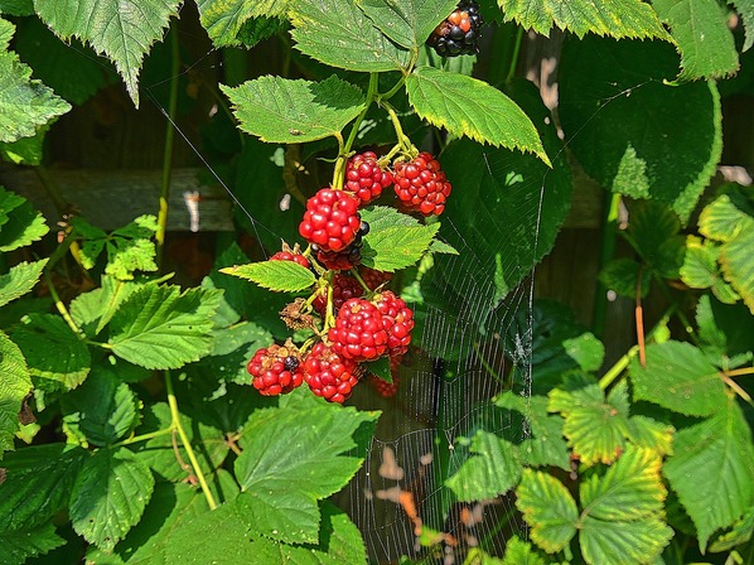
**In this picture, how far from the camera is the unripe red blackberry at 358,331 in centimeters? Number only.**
33.8

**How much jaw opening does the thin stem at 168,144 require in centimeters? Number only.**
0.3

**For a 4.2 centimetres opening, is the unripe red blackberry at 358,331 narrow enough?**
Yes.

